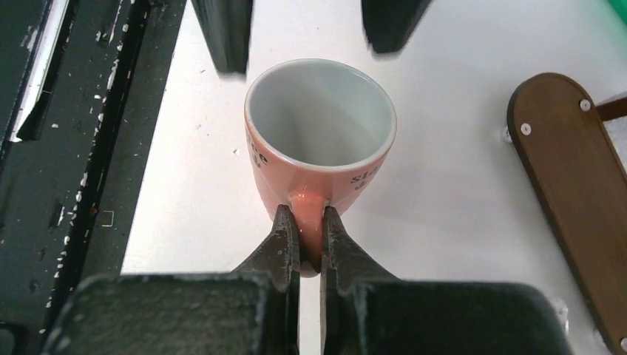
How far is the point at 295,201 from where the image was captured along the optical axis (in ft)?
0.439

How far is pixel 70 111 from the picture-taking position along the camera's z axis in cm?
25.4

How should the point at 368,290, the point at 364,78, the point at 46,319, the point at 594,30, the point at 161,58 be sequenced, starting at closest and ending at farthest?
the point at 368,290 → the point at 364,78 → the point at 46,319 → the point at 161,58 → the point at 594,30

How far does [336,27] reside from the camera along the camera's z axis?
308 mm

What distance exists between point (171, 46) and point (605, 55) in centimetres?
47.1

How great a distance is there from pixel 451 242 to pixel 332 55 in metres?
0.211

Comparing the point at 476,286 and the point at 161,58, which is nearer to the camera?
the point at 476,286

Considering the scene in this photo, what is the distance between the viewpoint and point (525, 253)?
1.033ft

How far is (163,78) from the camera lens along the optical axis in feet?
0.909

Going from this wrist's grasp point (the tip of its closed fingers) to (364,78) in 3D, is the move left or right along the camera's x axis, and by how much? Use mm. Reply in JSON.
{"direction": "right", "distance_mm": 25}

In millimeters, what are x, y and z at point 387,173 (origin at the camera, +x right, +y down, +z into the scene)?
(67, -4, 299)

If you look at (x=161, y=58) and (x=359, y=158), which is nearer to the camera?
(x=359, y=158)

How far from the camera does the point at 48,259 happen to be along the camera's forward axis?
9.40 inches

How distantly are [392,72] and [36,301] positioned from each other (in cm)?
35.3

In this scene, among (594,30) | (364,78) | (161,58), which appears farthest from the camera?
(594,30)

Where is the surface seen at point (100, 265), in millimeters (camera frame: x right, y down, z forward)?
(-171, 70, 249)

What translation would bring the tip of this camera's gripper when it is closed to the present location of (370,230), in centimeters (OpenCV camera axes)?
(5.0, 3.1, 13.9)

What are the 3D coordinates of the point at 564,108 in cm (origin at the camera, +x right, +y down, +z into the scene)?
(24.7, -6.9, 31.4)

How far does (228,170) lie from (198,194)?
1.23 inches

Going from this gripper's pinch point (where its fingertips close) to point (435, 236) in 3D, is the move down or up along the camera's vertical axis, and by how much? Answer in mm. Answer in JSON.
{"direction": "down", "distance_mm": 38}

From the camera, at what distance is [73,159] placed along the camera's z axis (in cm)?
25.0

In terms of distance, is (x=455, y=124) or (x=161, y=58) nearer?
(x=161, y=58)

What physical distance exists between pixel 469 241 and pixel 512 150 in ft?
0.353

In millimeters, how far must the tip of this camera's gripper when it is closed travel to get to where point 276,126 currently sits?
46

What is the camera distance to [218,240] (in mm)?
265

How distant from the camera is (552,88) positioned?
0.314 m

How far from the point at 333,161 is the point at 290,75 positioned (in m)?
0.052
